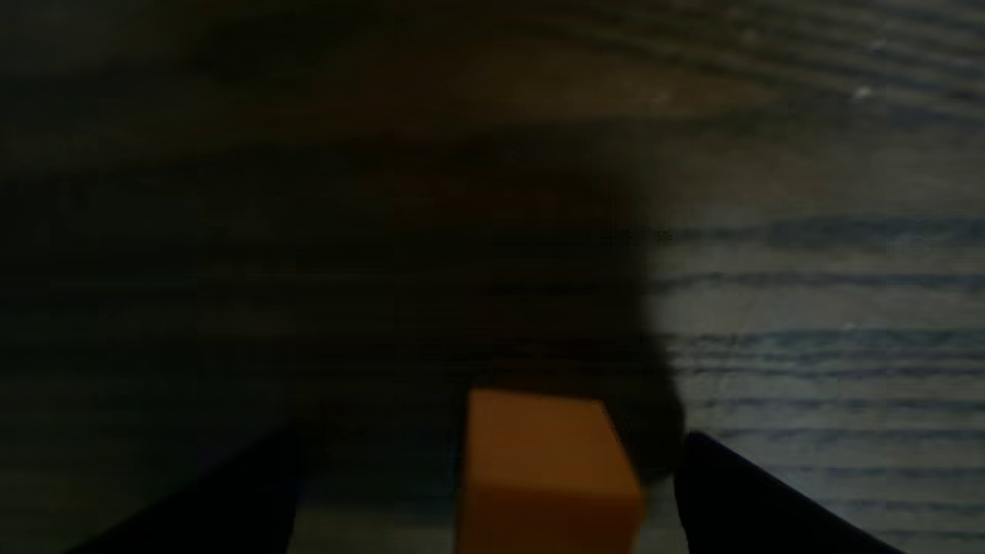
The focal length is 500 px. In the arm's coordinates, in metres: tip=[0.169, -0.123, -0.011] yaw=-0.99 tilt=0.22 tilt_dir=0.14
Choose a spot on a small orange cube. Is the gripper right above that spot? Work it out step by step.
Small orange cube: pixel (548, 477)
Spot straight below the gripper: (482, 454)
Offset right in the image ~ 0.008 m
Offset up in the image ~ 0.016 m (as if seen from straight overhead; perspective puts the point's pixel below the landing spot)
Image right, in the arm's axes = (cos(yaw), sin(yaw)) = (cos(-0.99), sin(-0.99)) = (0.549, -0.836)
Image up, in the arm's axes = (-sin(yaw), cos(yaw)) = (0.836, 0.549)
Move = offset right * image right + offset up * image up = 0.008 * (0.549, -0.836) + 0.016 * (0.836, 0.549) = (0.018, 0.002) m
Goal = tip + move = (0.169, -0.123) + (0.018, 0.002) = (0.187, -0.121) m
Distance to move = sqrt(0.018**2 + 0.002**2) = 0.018 m
Lined up (within 0.02 m)? 0.018 < 0.02, so yes
